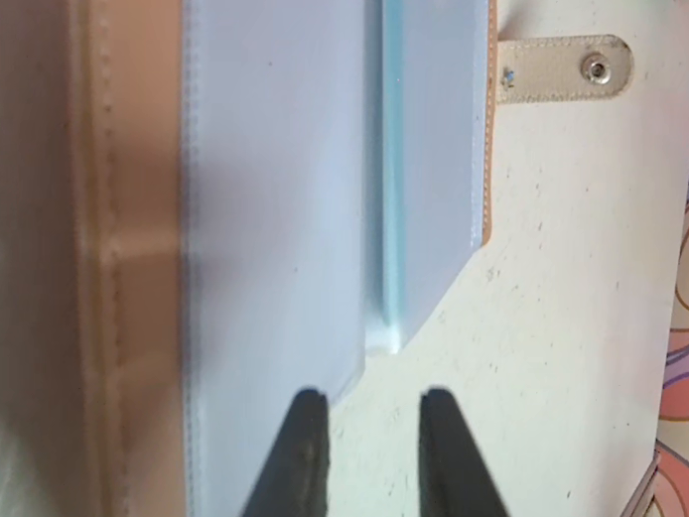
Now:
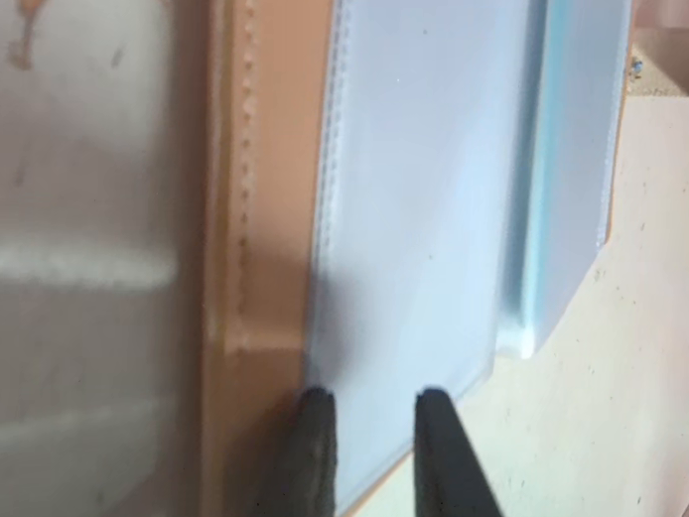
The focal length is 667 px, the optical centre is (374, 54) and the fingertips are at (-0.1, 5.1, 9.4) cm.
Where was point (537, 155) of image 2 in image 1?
[386, 168]
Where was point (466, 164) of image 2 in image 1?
[319, 182]
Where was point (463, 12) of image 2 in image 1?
[303, 42]
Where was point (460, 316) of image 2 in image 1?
[329, 320]
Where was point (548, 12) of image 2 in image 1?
[385, 32]
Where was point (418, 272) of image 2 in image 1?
[284, 284]
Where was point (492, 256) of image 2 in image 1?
[355, 264]
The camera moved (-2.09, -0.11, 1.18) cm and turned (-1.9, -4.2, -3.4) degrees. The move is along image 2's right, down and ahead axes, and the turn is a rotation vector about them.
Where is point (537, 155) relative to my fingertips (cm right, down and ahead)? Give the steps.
In image 1: (386, 168)
Lens distortion: small
With the camera's turn undone = (386, 168) rotated by (1.9, 4.2, 3.4) degrees = (429, 148)
Disparity in x = 429 − 537 = -108 px
Pixels from centre = 429 − 374 = 55 px
Depth = (focal length × move right − pixels from centre × move ahead) ÷ disparity = (667 × (-2.09) − 55 × 1.18) ÷ (-108) = (-1394.03 − 64.9) ÷ (-108) = -1458.93 ÷ (-108) = 13.5 cm
Right of the camera = (x − centre x) × depth ÷ focal length = (537 − 374) × 13.5 ÷ 667 = 3.3 cm
Down from the camera = (y − centre y) × depth ÷ focal length = (155 − 54) × 13.5 ÷ 667 = 2.0 cm
Offset = (right, down, depth) − fingertips = (3.3, 2.0, 13.5) − (-0.1, 5.1, 9.4) = (3.4, -3.1, 4.1) cm
Between the fingers? no
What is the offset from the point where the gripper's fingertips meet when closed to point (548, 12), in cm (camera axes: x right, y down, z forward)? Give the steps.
In image 1: (385, 32)
Lens distortion: small
With the camera's turn undone = (385, 32) rotated by (1.9, 4.2, 3.4) degrees = (436, 12)
Disparity in x = 436 − 548 = -112 px
Pixels from centre = 436 − 374 = 62 px
Depth = (focal length × move right − pixels from centre × move ahead) ÷ disparity = (667 × (-2.09) − 62 × 1.18) ÷ (-112) = (-1394.03 − 73.16) ÷ (-112) = -1467.19 ÷ (-112) = 13.1 cm
Right of the camera = (x − centre x) × depth ÷ focal length = (548 − 374) × 13.1 ÷ 667 = 3.4 cm
Down from the camera = (y − centre y) × depth ÷ focal length = (12 − 54) × 13.1 ÷ 667 = -0.8 cm
Offset = (right, down, depth) − fingertips = (3.4, -0.8, 13.1) − (-0.1, 5.1, 9.4) = (3.5, -5.9, 3.7) cm
Between the fingers? no
